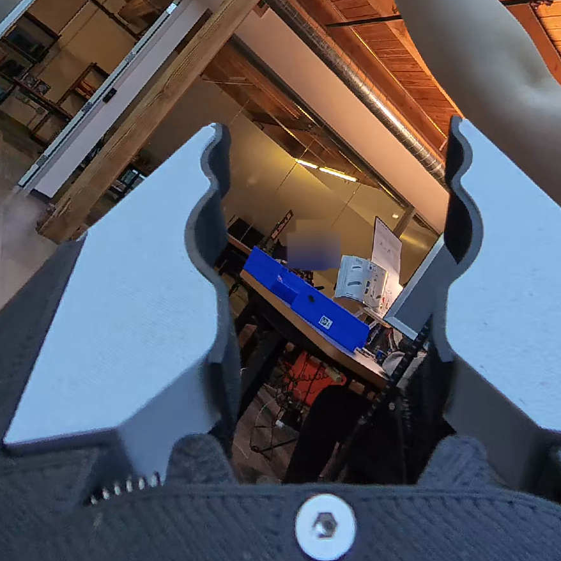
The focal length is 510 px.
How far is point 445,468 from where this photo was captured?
0.063m

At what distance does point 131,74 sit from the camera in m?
4.767

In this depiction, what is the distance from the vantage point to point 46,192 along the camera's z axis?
16.010 ft

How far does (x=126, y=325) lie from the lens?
0.082 meters

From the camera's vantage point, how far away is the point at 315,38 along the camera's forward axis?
14.533 feet

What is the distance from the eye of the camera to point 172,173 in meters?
0.110
